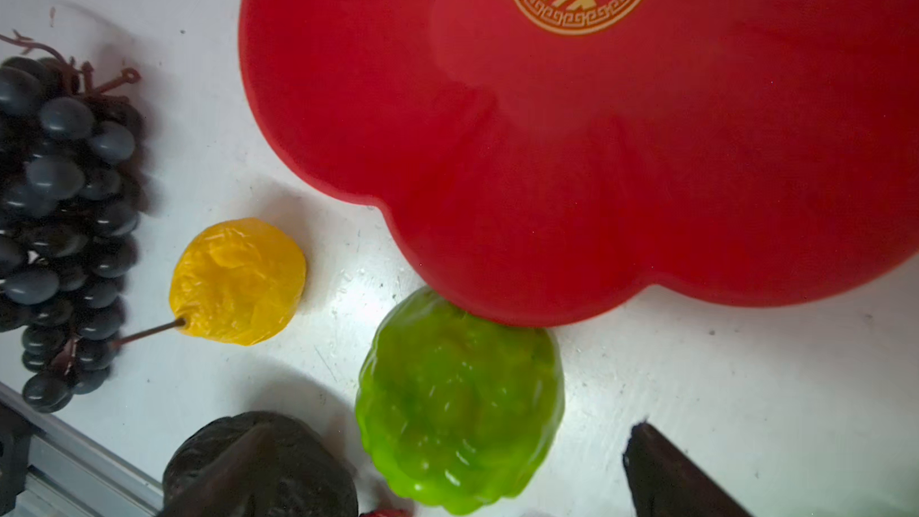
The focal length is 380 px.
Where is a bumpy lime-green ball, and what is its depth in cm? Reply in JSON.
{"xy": [460, 399], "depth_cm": 11.5}
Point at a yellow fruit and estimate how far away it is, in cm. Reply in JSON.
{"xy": [242, 269], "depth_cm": 15.7}
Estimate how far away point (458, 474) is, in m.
0.11
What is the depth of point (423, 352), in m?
0.12
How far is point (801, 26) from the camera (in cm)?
12.8
